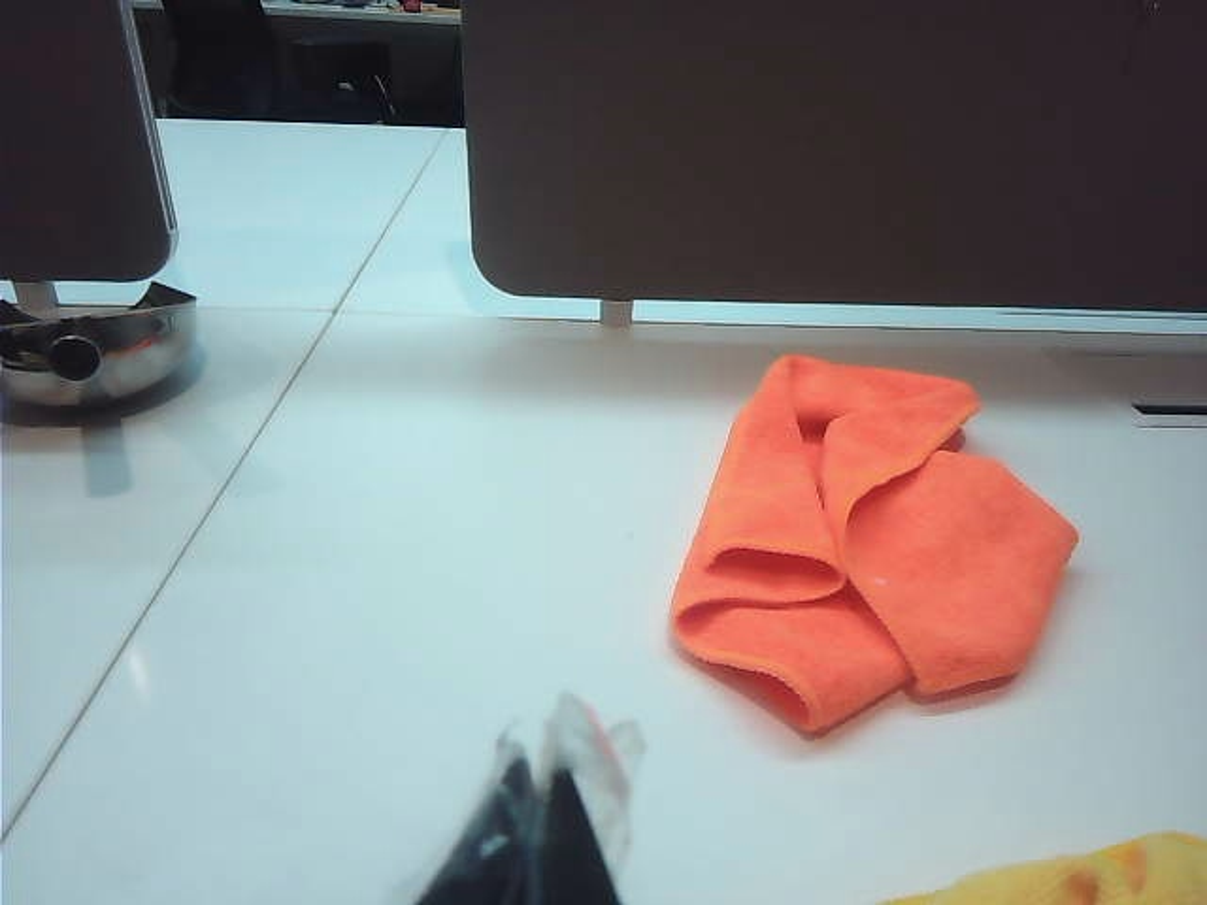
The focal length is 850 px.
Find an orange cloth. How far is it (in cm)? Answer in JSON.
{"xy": [870, 560], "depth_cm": 36.2}
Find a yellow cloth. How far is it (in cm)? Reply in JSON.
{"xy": [1158, 868], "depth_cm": 22.1}
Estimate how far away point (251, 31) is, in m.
2.782
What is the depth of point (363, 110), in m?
3.231
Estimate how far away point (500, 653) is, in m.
0.325
